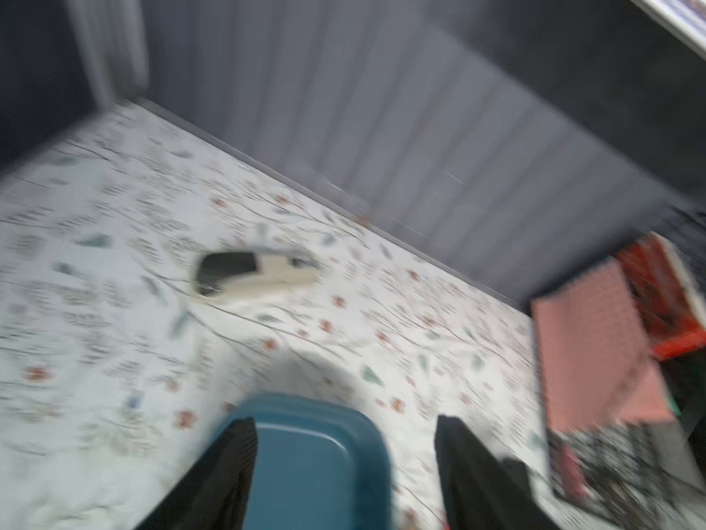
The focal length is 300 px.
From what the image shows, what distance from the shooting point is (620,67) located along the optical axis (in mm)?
347

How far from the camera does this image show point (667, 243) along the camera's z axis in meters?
0.43

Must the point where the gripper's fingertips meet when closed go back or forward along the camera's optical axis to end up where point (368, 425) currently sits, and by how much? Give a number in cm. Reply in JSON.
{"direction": "forward", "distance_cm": 18.4}

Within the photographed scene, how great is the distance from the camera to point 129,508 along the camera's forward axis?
234 mm

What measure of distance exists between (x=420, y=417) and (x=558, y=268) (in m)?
0.36

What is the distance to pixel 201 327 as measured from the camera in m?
0.32

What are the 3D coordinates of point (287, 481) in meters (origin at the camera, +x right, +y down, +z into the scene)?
(-0.064, 0.197, 0.287)

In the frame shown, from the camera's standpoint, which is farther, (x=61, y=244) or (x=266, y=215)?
(x=266, y=215)

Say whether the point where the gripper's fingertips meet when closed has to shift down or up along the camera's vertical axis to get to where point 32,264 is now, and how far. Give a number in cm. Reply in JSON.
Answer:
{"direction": "up", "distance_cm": 5.1}

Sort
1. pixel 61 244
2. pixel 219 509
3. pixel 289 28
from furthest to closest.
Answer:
pixel 289 28 → pixel 61 244 → pixel 219 509

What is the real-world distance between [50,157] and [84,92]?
0.435ft

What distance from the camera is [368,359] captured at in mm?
387

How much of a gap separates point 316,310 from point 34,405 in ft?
0.89

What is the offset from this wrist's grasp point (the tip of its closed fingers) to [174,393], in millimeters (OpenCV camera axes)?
(-172, 67, 188)

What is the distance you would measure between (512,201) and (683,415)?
392mm

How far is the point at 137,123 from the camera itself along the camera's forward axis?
42.0 centimetres

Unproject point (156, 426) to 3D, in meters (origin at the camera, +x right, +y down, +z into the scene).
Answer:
(-0.181, 0.140, 0.266)

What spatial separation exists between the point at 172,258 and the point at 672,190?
66.0cm

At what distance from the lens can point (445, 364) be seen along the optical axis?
1.418 feet

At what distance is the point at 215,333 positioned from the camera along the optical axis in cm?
32.6

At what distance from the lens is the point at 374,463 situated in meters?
0.28

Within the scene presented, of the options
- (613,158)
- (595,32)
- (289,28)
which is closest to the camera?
(595,32)

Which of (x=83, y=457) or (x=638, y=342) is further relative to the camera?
(x=638, y=342)

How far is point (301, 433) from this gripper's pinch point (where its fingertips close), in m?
0.25

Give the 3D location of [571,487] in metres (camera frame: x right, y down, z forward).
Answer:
(0.276, 0.264, 0.386)

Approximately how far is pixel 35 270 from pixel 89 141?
0.18 m
